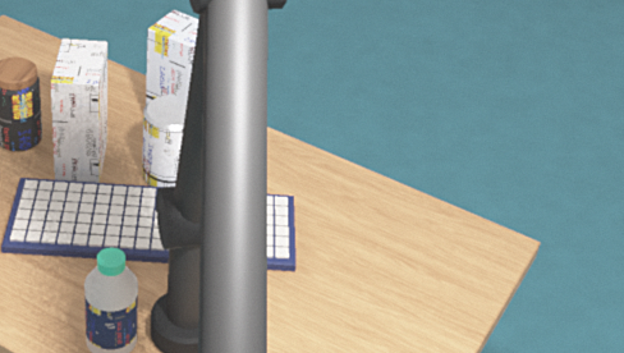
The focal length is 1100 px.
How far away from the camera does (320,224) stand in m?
1.425

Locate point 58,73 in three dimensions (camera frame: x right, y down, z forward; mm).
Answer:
(-314, -127, 1340)

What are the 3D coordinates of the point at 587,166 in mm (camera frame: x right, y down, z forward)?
(689, -25, 2809)

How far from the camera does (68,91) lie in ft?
4.382

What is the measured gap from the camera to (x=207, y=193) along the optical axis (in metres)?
0.798

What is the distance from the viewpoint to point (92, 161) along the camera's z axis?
140.8 centimetres

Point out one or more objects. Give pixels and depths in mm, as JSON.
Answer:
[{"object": "bottle", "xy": [111, 306], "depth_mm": 1162}, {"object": "jar", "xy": [15, 104], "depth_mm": 1409}]

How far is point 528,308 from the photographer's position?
2398 millimetres

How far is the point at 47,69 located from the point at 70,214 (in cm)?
34.4

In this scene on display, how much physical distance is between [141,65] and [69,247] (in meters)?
1.668

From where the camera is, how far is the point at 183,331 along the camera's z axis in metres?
1.211

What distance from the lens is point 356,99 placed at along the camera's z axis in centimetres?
292.5

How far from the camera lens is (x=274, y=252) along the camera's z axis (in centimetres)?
135.5

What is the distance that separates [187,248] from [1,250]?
0.303 m
